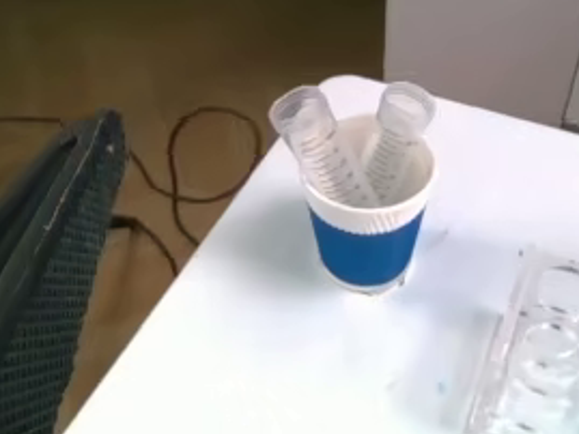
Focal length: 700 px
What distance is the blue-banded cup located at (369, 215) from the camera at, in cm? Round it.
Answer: 37 cm.
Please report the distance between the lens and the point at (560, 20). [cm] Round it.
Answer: 123 cm.
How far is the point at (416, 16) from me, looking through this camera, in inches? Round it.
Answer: 47 in.
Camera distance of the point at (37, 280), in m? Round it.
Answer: 0.09 m.
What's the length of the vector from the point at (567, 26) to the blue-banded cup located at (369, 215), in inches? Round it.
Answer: 42 in.
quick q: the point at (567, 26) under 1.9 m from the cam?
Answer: Yes.
